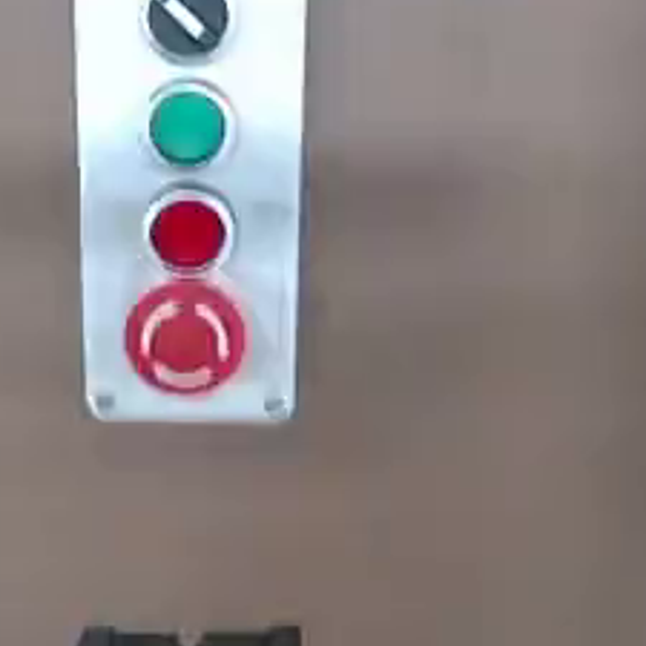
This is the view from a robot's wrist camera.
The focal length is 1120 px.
estimated width of the larger red emergency stop button: 3.7cm
